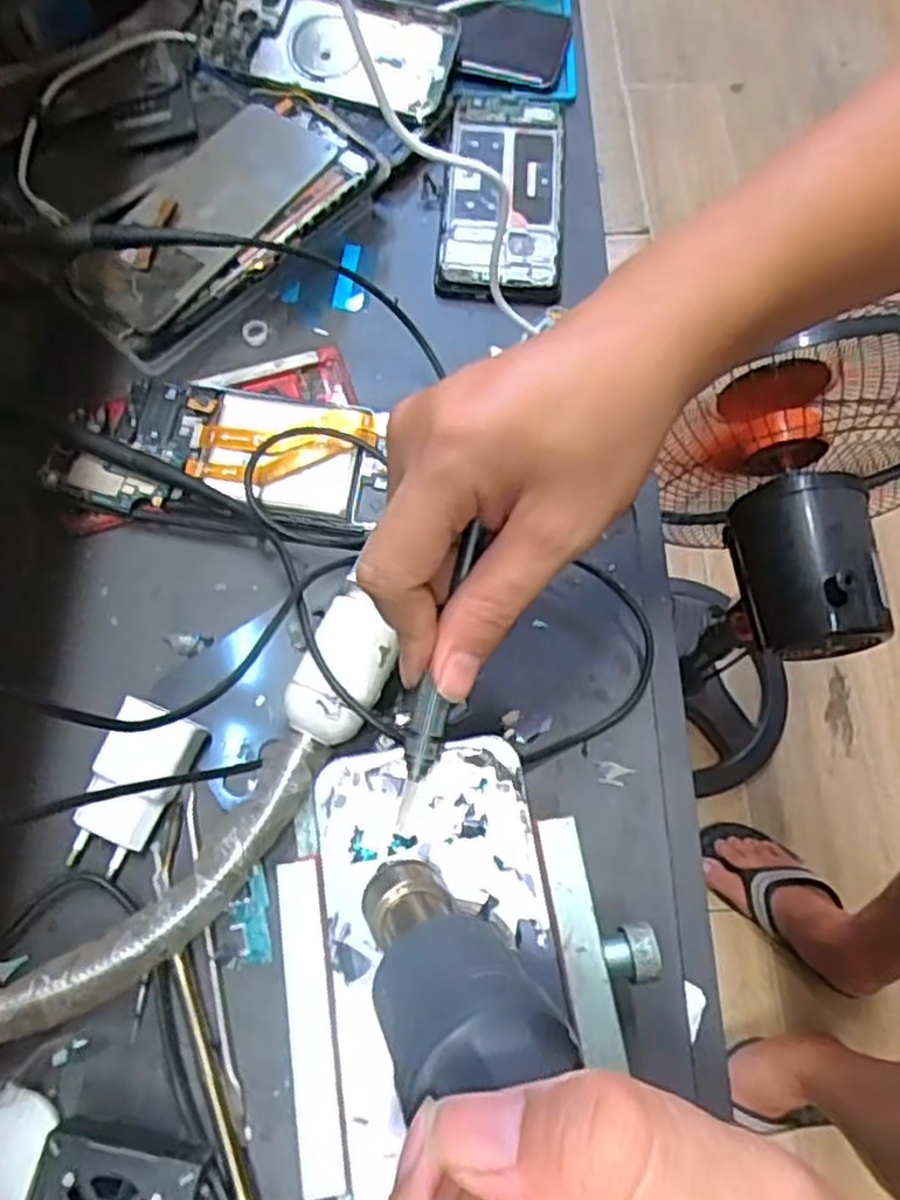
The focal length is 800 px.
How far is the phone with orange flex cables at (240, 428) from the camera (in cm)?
41.2
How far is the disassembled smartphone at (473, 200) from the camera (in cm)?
49.9
